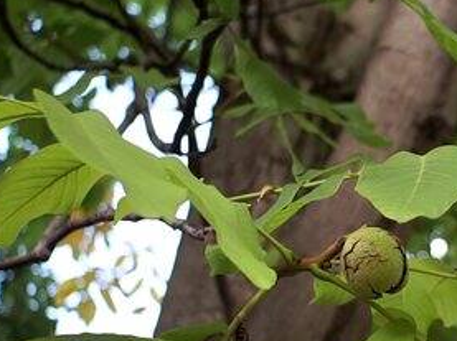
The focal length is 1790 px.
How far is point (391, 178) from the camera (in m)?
1.133
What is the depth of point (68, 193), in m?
1.203
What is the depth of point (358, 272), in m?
1.160
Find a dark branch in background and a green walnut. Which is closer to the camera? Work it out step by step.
Dark branch in background: at (63, 233), depth ≈ 139.4 cm
Green walnut: at (373, 262), depth ≈ 115.5 cm
Depths: 115.5 < 139.4
Closer: green walnut
